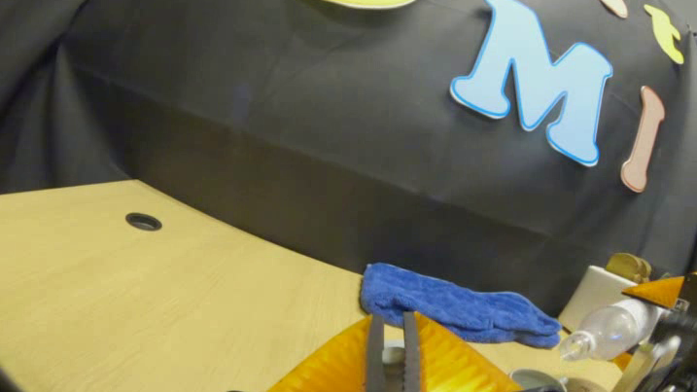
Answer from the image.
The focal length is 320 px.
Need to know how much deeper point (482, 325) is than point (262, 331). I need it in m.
0.116 m
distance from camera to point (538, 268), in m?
0.553 m
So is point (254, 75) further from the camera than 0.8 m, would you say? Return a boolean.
false
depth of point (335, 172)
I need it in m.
0.535 m
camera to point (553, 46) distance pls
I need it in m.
0.499 m
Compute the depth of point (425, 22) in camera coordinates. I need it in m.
0.502 m
